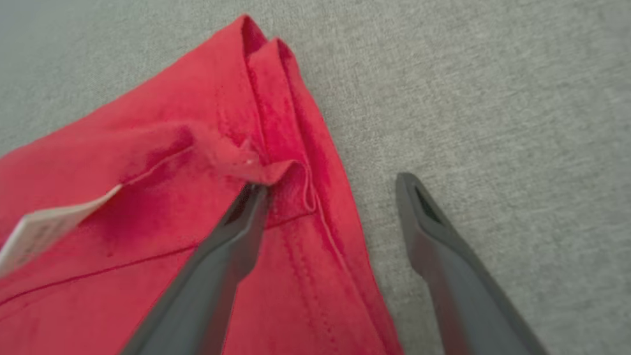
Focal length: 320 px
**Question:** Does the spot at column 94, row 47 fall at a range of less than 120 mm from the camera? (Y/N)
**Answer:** N

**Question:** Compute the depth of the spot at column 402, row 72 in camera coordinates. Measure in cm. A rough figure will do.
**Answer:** 11 cm

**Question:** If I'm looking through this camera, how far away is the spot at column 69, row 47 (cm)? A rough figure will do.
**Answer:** 20 cm

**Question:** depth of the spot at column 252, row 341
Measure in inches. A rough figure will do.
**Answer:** 4 in

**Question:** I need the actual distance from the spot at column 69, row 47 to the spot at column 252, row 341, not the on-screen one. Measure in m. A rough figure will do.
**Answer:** 0.22 m

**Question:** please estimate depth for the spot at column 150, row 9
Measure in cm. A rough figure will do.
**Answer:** 18 cm

